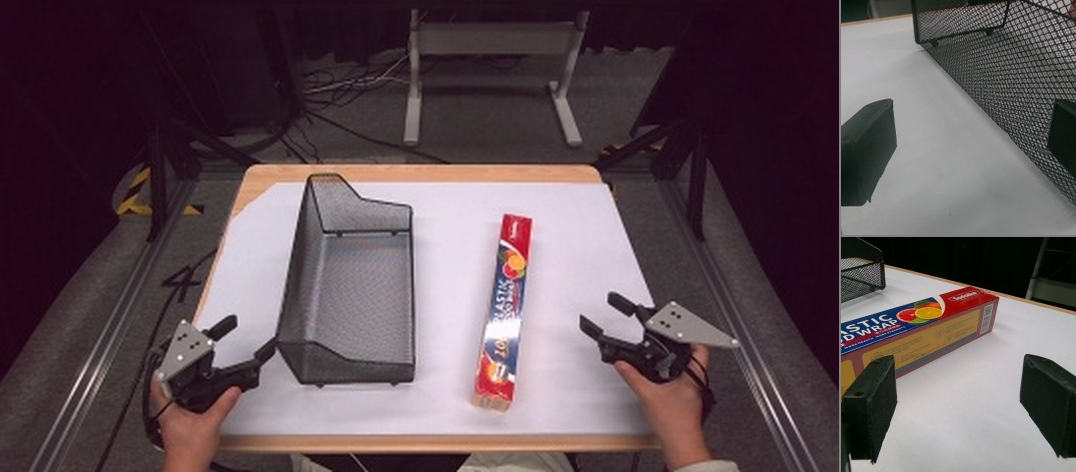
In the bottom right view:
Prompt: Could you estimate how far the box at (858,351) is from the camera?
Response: About 175 mm

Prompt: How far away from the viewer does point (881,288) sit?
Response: About 401 mm

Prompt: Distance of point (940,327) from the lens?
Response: About 239 mm

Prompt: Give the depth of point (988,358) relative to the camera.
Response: About 276 mm

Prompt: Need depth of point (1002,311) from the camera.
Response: About 393 mm

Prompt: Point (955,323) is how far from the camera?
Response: About 255 mm

